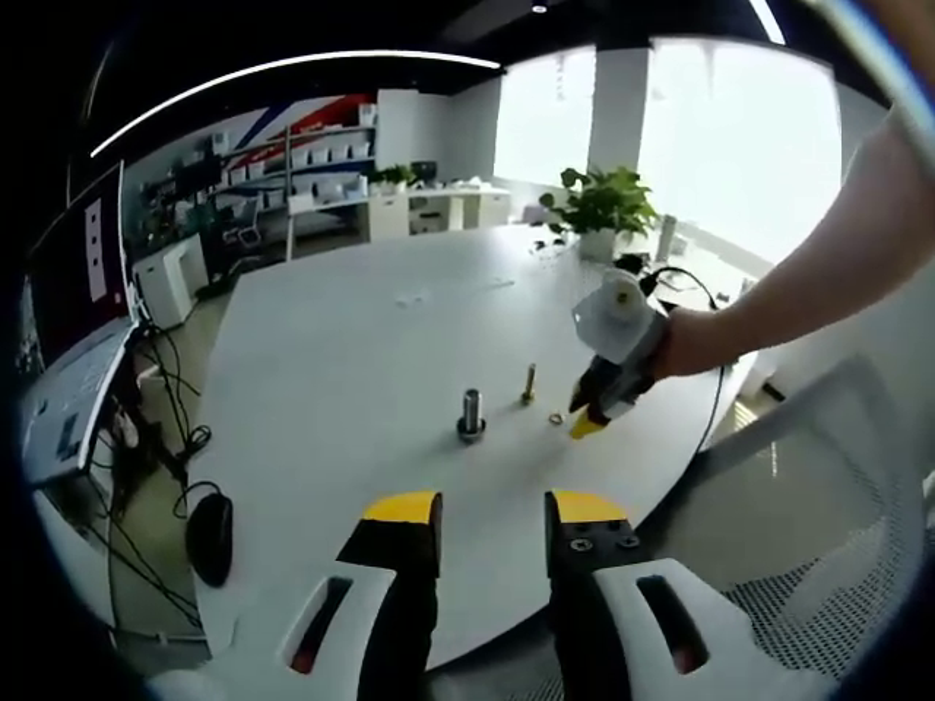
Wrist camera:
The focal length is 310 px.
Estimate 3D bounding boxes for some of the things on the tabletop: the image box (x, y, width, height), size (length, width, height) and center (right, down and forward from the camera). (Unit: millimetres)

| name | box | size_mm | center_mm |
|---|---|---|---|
| silver metal bolt | [457, 388, 29, 56] | [30, 21, 63] | [4, 78, 338] |

